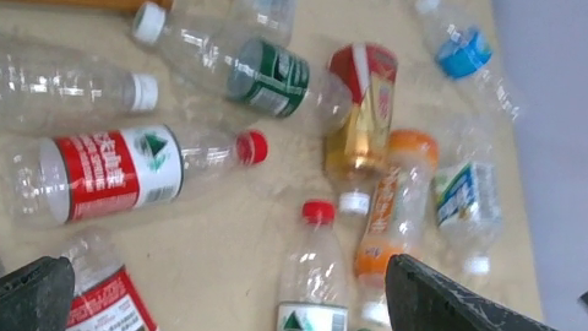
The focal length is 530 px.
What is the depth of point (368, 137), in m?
0.541
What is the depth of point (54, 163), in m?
0.361
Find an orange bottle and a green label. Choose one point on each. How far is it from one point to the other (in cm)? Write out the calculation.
Orange bottle: at (396, 216), depth ~ 55.3 cm
Green label: at (277, 91), depth ~ 49.2 cm
Difference in the image plane ~ 17.5 cm
Depth difference = 55.3 - 49.2 = 6.1 cm
Straight-line distance = sqrt(difference in the image plane**2 + depth difference**2) = sqrt(17.5**2 + 6.1**2) = 18.5 cm
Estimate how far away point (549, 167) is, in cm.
81.4
